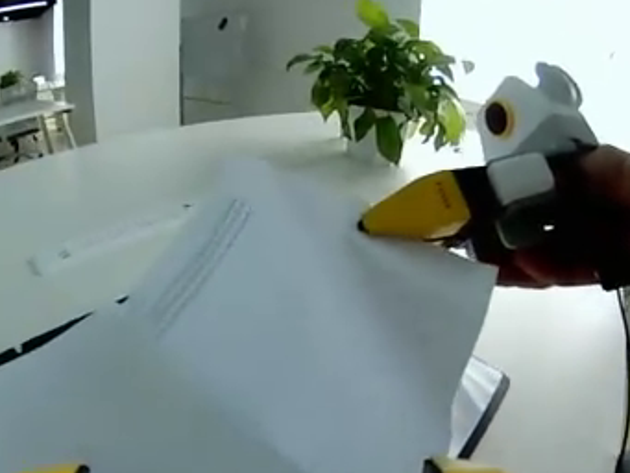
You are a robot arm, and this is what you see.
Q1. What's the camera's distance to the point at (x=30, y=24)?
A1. About 450.8 cm.

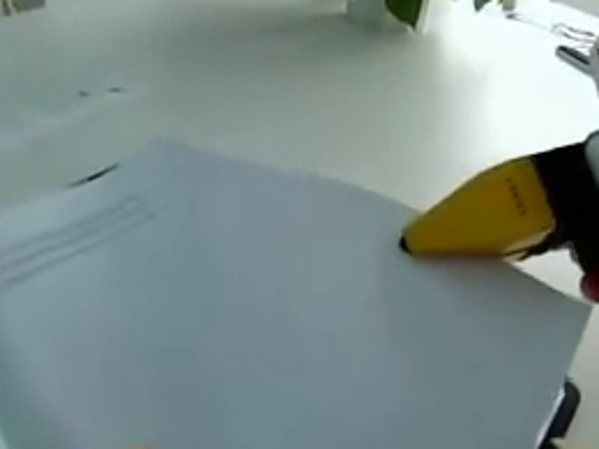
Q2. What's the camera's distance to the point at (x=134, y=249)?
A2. About 25.2 cm.

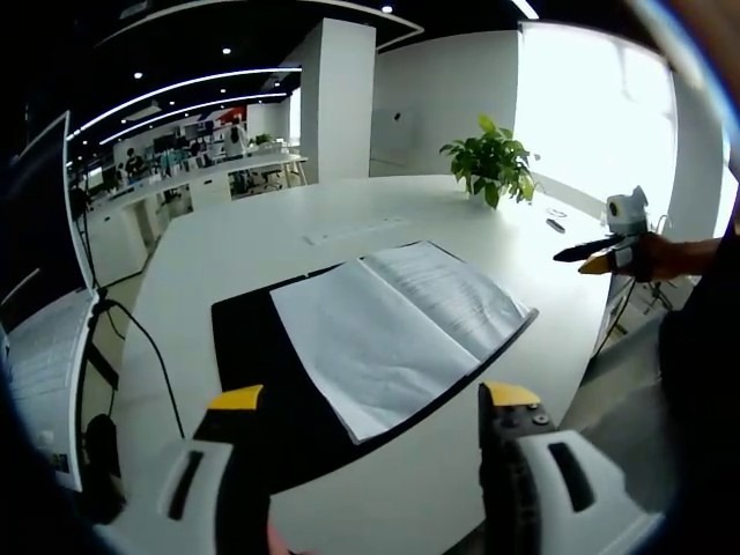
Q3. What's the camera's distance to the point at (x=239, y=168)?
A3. About 189.2 cm.

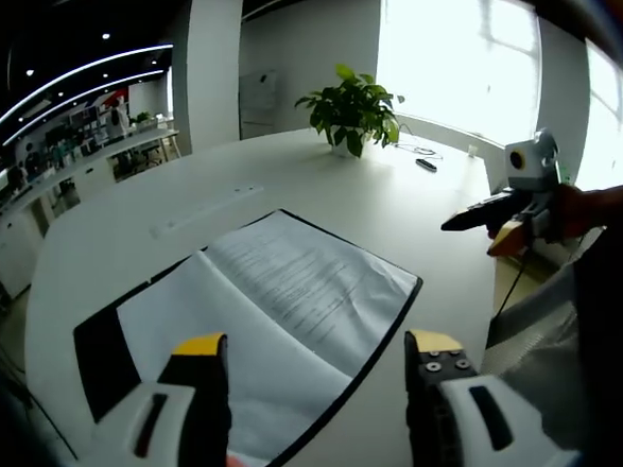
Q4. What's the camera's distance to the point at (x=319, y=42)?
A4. About 203.8 cm.

